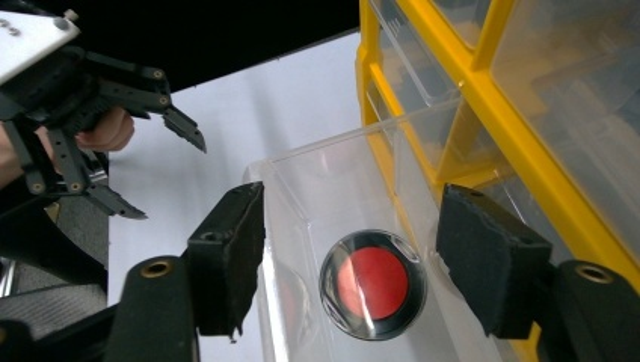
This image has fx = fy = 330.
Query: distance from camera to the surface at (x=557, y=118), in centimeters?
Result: 11.1 centimeters.
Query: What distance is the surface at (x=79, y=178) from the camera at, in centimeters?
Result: 22.7 centimeters.
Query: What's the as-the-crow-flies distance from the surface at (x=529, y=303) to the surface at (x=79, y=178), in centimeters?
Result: 26.6 centimeters.
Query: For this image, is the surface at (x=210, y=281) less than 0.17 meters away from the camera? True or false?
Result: True.
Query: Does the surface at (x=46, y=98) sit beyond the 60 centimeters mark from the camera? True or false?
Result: False.
